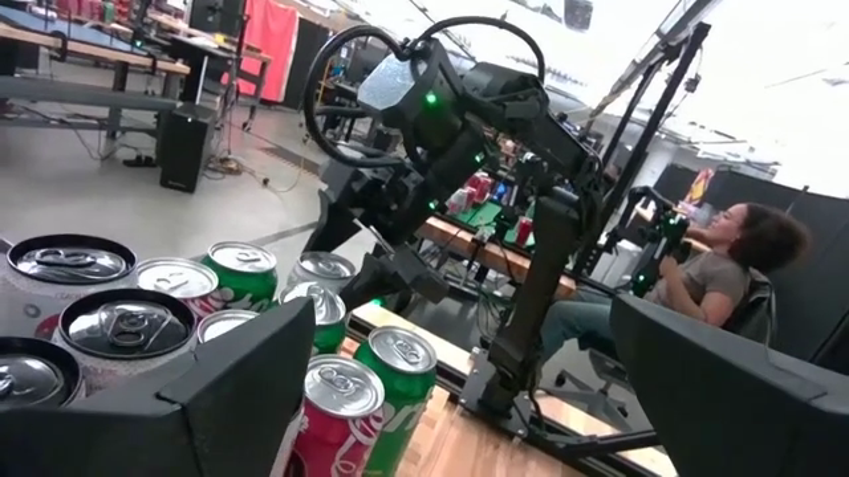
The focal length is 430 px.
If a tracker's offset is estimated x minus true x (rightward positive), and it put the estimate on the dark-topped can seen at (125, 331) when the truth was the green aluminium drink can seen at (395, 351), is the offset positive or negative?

negative

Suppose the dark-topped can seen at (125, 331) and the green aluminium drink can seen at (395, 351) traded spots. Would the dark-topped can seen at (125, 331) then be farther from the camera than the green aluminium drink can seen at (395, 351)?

yes

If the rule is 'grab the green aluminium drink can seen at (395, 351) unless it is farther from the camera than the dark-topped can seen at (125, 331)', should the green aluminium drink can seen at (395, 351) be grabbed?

no

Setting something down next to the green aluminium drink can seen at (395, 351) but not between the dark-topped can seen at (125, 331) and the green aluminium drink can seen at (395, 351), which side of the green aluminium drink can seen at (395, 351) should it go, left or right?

right

